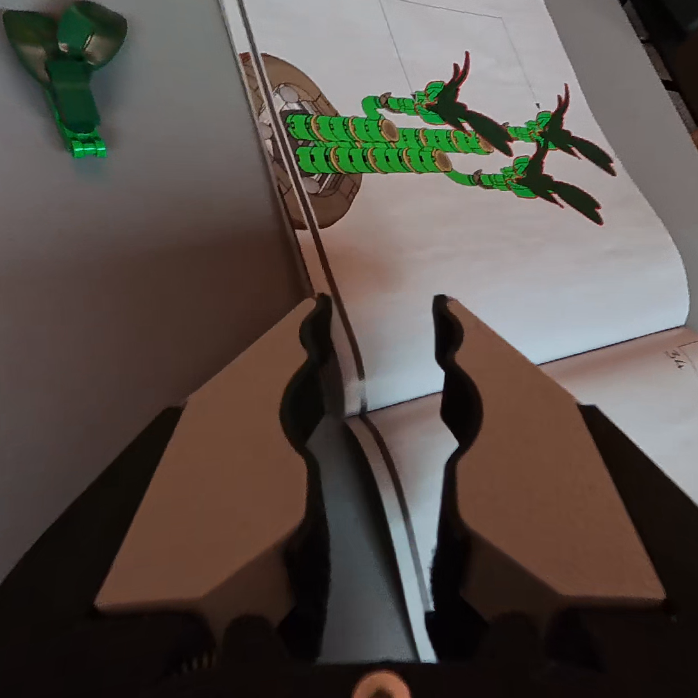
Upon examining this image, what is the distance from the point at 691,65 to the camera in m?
0.31

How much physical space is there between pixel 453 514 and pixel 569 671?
2.5 cm

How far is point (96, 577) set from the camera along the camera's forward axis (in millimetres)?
69

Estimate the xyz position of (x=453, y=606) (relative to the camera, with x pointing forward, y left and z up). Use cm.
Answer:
(14.5, -3.1, -7.3)

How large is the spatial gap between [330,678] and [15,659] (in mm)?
36

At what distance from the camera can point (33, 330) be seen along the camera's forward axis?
0.443ft

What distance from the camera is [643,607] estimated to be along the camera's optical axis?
0.06 meters

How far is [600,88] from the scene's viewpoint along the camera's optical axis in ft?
0.87

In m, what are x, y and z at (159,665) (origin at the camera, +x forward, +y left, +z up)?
(0.059, 0.020, -0.035)

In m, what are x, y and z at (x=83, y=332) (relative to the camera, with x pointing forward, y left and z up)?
(0.139, 0.067, 0.004)

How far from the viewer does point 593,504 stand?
72 mm

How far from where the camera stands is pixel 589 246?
0.21 m

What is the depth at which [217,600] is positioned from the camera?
6.5 centimetres

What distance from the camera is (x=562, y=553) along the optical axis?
0.218 feet
